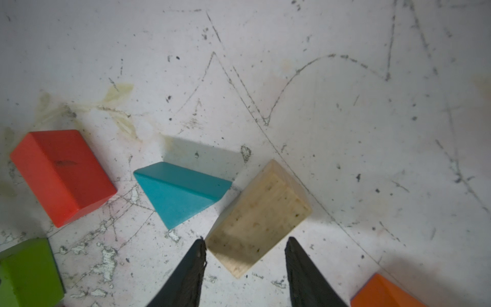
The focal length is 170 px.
Prompt: What distance is the plain-wood brick at column 259, row 216 from the camera at? A rough figure will do.
Response: 9 centimeters.

Prompt: Along the hand's own axes, what displacement gets it to the teal triangle at column 180, row 194? A rough figure will do.
Response: 4 centimeters to the left, 2 centimeters up, 2 centimeters forward.

Prompt: Does the extended centerline of the gripper come within 4 centimeters of the plain-wood brick at column 259, row 216?
Response: Yes.

